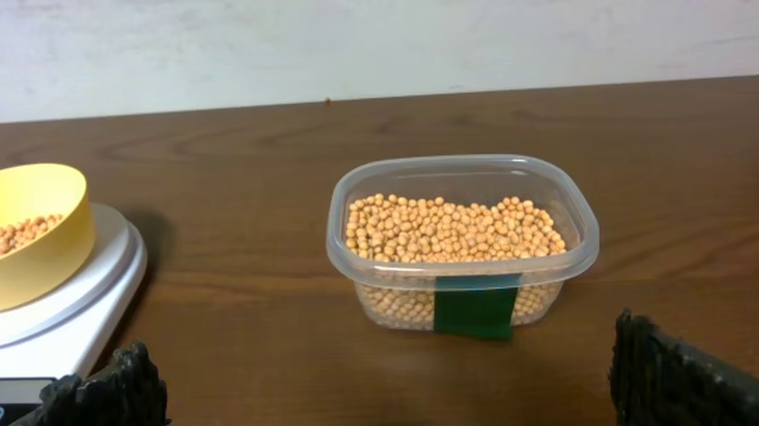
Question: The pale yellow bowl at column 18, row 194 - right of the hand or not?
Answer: nope

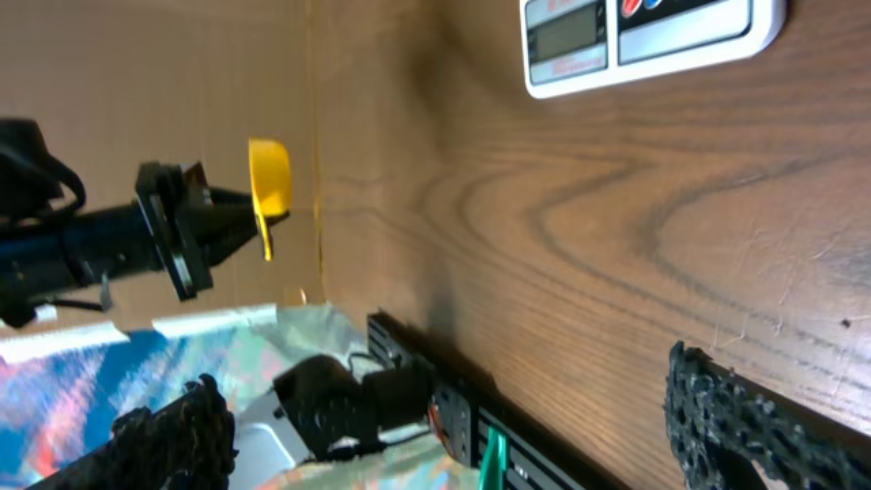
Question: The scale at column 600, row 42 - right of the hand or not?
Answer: yep

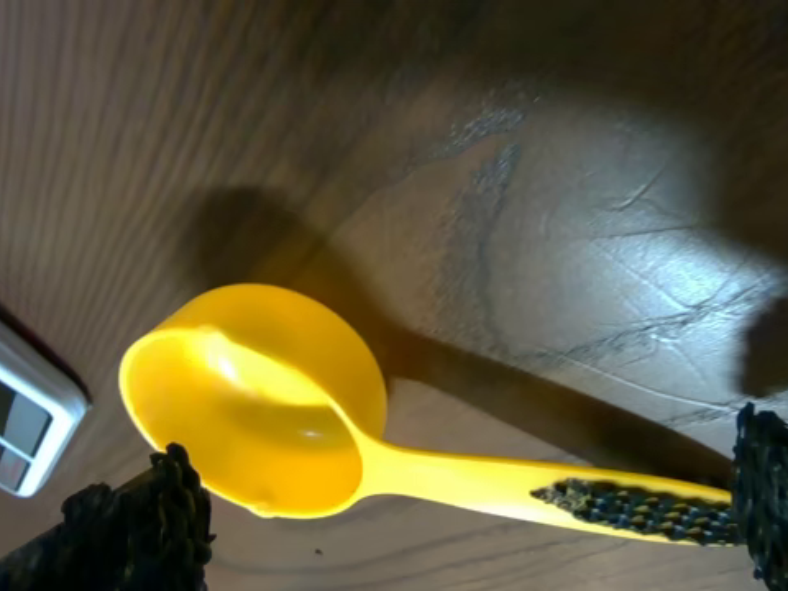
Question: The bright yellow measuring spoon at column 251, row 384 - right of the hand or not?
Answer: nope

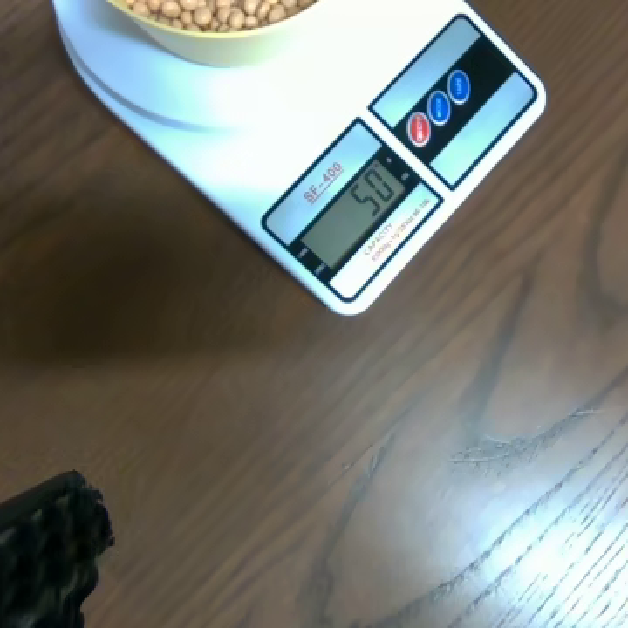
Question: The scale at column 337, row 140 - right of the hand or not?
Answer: nope

